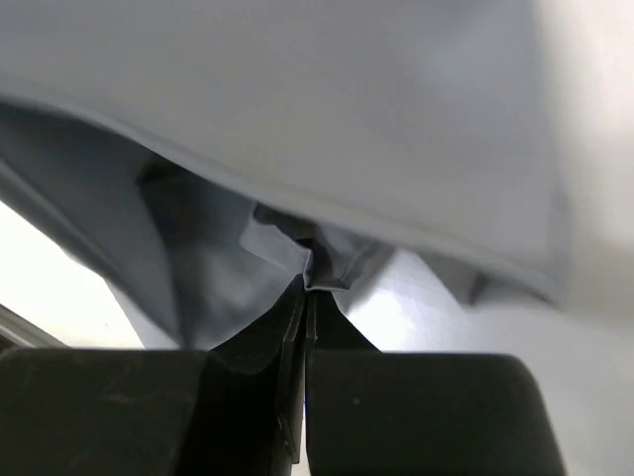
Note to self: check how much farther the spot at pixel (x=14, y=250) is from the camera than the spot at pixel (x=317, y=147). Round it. 21 cm
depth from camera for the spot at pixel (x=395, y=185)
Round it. 16 cm
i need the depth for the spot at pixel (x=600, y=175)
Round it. 14 cm
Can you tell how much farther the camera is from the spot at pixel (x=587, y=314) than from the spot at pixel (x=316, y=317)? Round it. 5 cm
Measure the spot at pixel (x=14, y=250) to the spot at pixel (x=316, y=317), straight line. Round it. 41 cm
